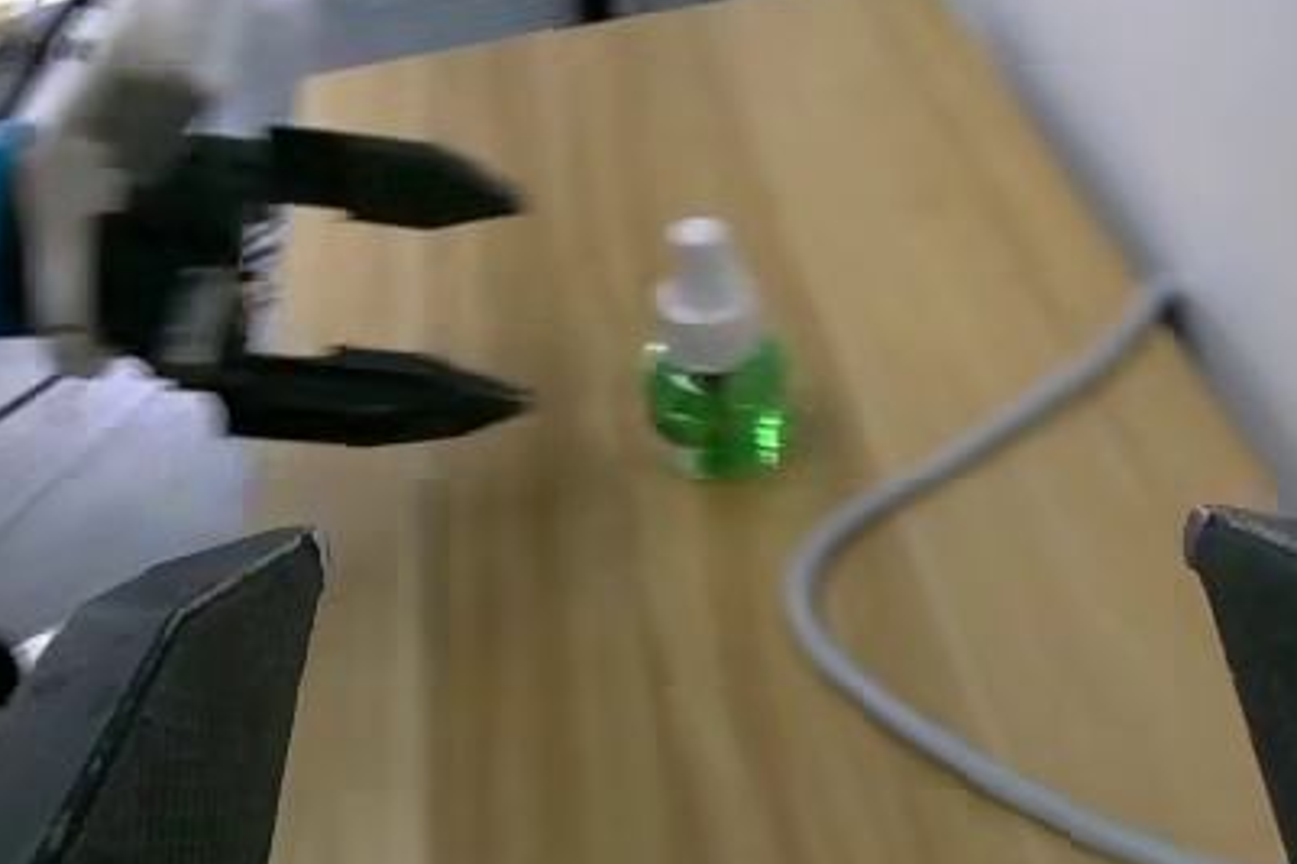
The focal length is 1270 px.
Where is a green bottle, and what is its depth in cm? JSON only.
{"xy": [716, 364], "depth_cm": 34.0}
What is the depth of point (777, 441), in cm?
35.9
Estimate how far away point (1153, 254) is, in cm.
41.2
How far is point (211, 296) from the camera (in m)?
0.316
